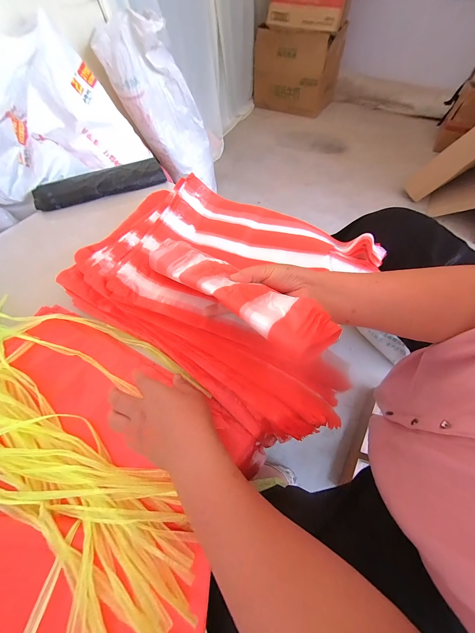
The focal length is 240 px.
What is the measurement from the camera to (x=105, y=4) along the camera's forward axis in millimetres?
883

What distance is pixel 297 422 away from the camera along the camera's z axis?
1.031 feet

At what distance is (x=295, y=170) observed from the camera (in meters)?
1.542

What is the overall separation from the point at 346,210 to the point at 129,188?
42.66 inches

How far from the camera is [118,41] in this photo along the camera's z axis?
804mm

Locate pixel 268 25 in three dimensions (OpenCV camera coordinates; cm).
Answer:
(20.1, -187.0, 151.7)

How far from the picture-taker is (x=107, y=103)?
0.833 meters

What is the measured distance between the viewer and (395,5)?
1.493 meters

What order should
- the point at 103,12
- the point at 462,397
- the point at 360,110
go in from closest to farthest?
1. the point at 462,397
2. the point at 103,12
3. the point at 360,110

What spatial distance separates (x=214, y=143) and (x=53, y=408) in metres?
1.740

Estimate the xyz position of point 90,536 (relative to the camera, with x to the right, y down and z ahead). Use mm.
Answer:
(-170, 256, 274)

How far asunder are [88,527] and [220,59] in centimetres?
236.1

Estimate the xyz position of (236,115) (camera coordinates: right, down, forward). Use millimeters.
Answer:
(-4, -1579, 1852)

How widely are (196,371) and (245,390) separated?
0.313 ft

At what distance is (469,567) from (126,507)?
332 mm

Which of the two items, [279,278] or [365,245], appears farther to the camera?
[365,245]

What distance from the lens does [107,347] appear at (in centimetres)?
42.9

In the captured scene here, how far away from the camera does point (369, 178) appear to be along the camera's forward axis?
1.451 m

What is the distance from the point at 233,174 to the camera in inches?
59.65

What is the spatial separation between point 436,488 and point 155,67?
4.570 feet

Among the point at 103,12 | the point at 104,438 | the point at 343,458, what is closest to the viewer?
the point at 104,438

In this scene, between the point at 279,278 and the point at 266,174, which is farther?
the point at 266,174

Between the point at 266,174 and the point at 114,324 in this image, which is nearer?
the point at 114,324
